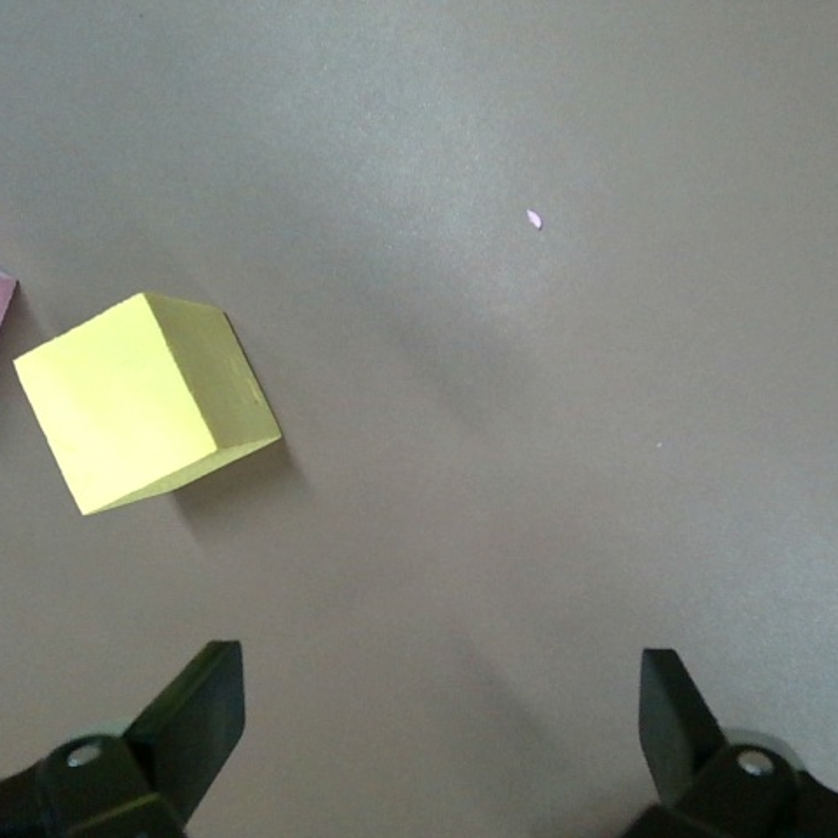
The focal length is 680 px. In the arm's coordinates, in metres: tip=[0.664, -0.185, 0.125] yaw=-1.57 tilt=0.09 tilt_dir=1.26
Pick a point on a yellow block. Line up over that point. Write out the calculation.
Yellow block: pixel (140, 398)
Spot straight below the gripper: (488, 551)
Error right in the picture: about -0.119 m
Error up in the picture: about 0.070 m
Picture right, in the arm's axes = (cos(yaw), sin(yaw)) = (cos(-1.57), sin(-1.57)) = (0.001, -1.000)
Picture up, in the arm's axes = (-sin(yaw), cos(yaw)) = (1.000, 0.001)
Move = error right * picture right + error up * picture up = -0.119 * (0.001, -1.000) + 0.070 * (1.000, 0.001) = (0.070, 0.119) m
New position = tip + move = (0.664, -0.185) + (0.070, 0.119) = (0.734, -0.066) m
Distance to move = sqrt(0.070^2 + 0.119^2) = 0.138 m
Lined up to begin with (within 0.02 m)? 0.138 >= 0.02, so no
